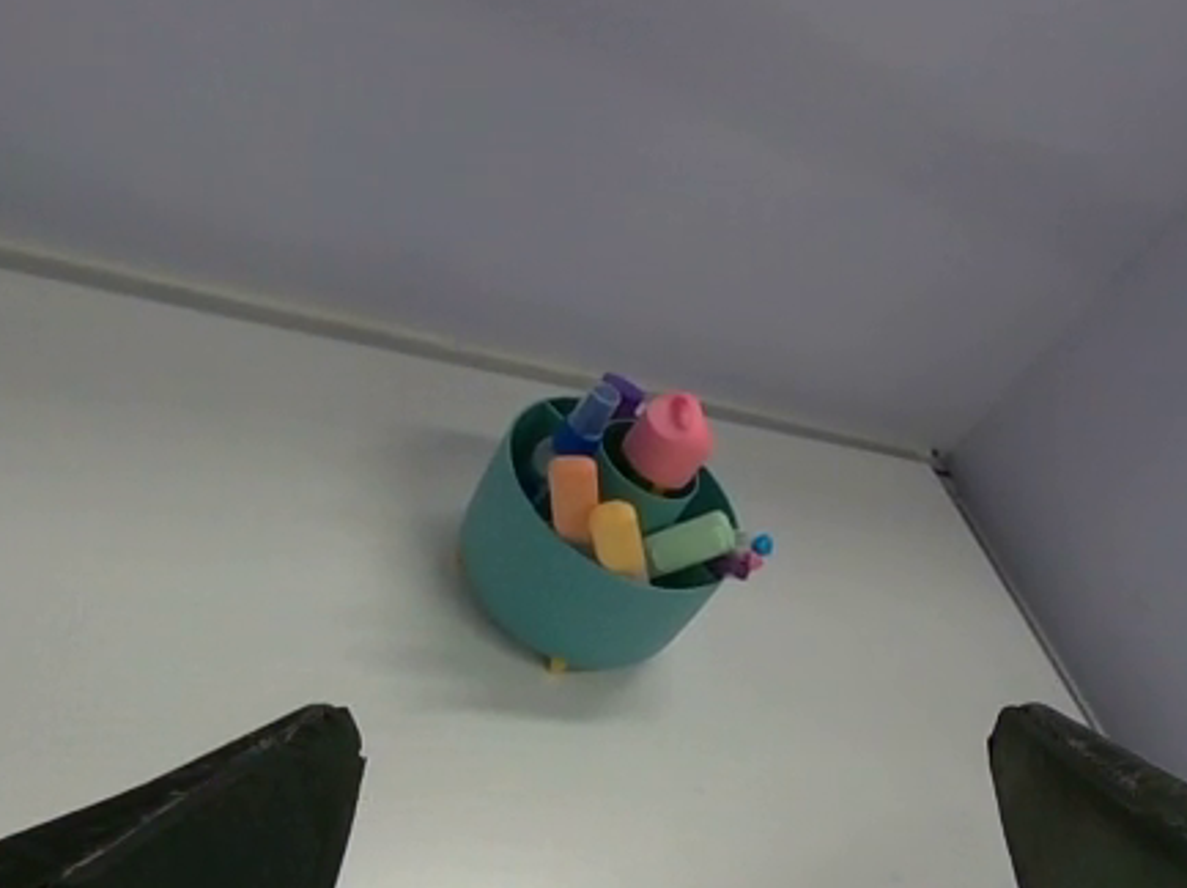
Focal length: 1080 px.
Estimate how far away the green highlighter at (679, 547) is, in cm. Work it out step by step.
Real size ~ 4.8 cm
Edge pixels: (647, 559), (732, 528)
Size in the image = sqrt((732 - 647)**2 + (559 - 528)**2) = 90 px
Distance = focal length * real size / size in the image = 1080 * 4.8 / 90 = 57.6 cm
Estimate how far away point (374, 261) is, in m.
0.71
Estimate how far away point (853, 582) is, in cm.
84.3
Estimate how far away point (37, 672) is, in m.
0.46
